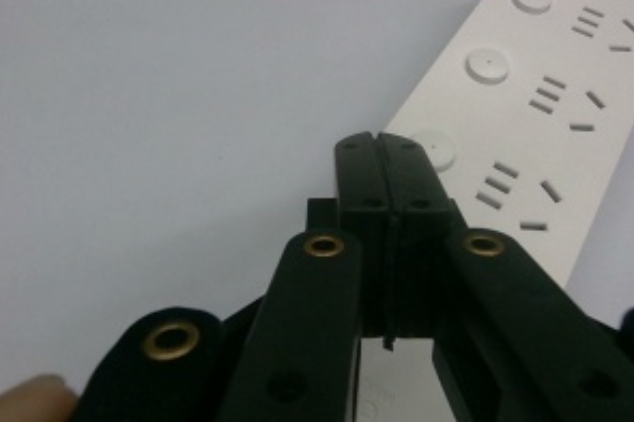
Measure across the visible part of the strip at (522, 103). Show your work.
True span: about 6.9 cm
Edge pixels: (432, 65), (624, 146)
Span in the image = sqrt((624 - 432)^2 + (146 - 65)^2) = 208 px
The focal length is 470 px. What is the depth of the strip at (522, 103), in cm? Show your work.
Depth = focal length * true span / span in the image = 470 * 6.9 / 208 = 15.6 cm
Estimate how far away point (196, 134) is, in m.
0.189
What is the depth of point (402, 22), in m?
0.222
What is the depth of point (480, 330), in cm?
6.5
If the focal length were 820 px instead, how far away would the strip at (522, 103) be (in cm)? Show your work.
Depth = focal length * true span / span in the image = 820 * 6.9 / 208 = 27.2 cm
